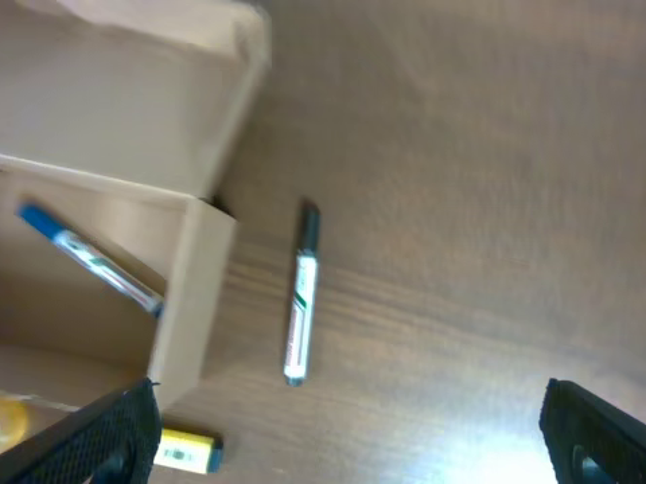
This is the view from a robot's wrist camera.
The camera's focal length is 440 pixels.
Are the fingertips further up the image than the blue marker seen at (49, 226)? no
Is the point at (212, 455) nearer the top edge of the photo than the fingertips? no
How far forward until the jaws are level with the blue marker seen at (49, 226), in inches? approx. 9.2 in
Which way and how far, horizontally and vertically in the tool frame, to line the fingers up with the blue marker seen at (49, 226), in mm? left 237 mm; down 58 mm
